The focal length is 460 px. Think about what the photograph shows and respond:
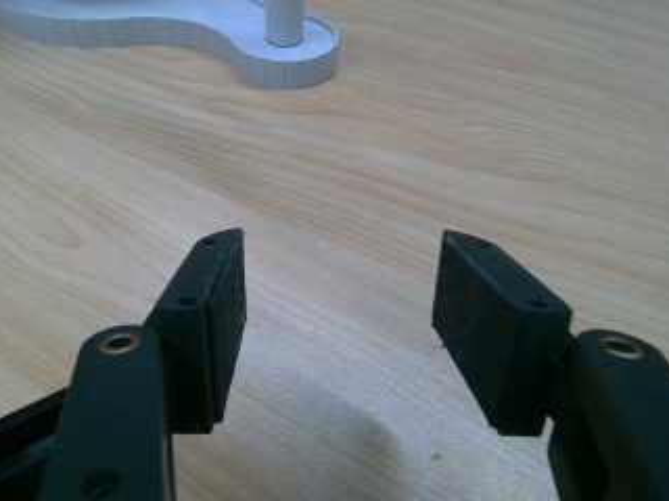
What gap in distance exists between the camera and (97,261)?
0.15 m

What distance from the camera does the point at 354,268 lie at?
160mm

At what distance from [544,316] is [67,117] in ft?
0.69

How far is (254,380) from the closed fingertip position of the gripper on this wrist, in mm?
41

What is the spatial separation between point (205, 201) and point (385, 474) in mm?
114

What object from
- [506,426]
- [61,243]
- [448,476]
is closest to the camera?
[506,426]

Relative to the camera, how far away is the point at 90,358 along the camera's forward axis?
0.209ft

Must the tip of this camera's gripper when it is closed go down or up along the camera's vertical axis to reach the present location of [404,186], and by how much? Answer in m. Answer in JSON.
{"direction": "up", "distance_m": 0.035}

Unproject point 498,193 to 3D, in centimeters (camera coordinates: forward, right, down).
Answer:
(19.6, 6.9, -2.4)

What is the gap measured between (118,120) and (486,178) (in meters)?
0.17

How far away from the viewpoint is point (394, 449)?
0.12m

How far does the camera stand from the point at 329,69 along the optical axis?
0.24m

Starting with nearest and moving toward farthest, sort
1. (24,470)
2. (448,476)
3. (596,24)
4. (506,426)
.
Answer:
(24,470)
(506,426)
(448,476)
(596,24)

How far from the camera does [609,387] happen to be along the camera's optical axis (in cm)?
6.2

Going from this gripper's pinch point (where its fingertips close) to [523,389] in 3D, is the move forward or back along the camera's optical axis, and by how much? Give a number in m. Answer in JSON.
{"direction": "back", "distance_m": 0.034}

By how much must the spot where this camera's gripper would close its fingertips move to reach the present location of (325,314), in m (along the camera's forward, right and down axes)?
(0.034, -0.004, 0.012)

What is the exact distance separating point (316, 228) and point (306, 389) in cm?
6.3

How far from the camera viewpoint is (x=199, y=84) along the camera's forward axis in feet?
0.74

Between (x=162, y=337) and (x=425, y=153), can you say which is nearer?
(x=162, y=337)

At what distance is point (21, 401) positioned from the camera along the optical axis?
0.384ft

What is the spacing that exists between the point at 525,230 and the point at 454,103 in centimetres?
8.9

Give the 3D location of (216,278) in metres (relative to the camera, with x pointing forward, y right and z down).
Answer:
(0.083, -0.022, 0.005)

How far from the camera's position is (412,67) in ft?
0.85

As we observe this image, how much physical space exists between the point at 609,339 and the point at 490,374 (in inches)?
0.80

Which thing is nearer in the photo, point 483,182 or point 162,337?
point 162,337

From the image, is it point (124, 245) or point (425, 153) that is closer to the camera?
point (124, 245)

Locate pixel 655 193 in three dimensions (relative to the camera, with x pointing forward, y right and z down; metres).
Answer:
(0.207, 0.140, -0.025)
